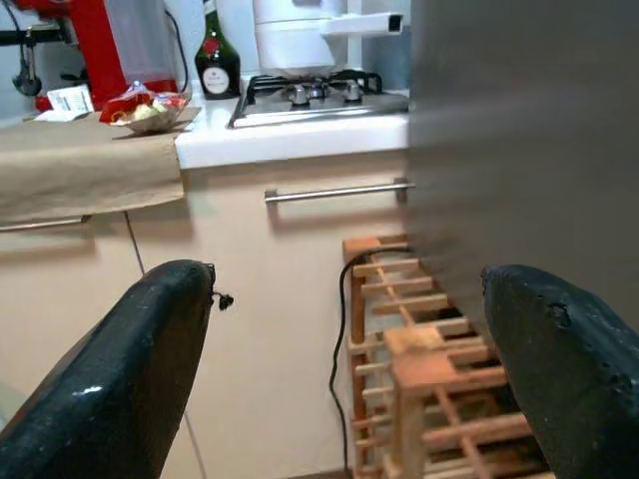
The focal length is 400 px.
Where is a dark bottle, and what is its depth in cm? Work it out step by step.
Location: (216, 59)
Edges: (199, 49), (235, 49)
Size in pixels = 235 − 199 = 36 px
Actual size ≈ 7.6 cm
Distance = focal length × actual size ÷ size in pixels = 400 × 7.6 ÷ 36 = 84.4 cm
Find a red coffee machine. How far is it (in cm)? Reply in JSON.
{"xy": [121, 35], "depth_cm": 74.3}
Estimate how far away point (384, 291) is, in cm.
48.5
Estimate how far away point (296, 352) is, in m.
0.656
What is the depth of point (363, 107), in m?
0.557
